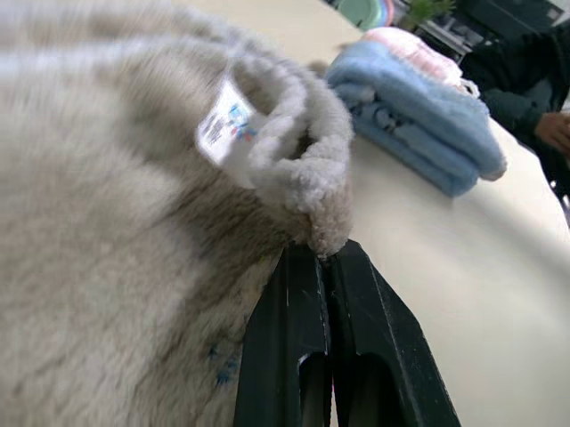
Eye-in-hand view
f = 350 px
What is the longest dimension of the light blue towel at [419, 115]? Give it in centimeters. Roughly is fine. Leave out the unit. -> 15
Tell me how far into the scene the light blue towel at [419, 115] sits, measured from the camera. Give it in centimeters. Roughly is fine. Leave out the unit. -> 26
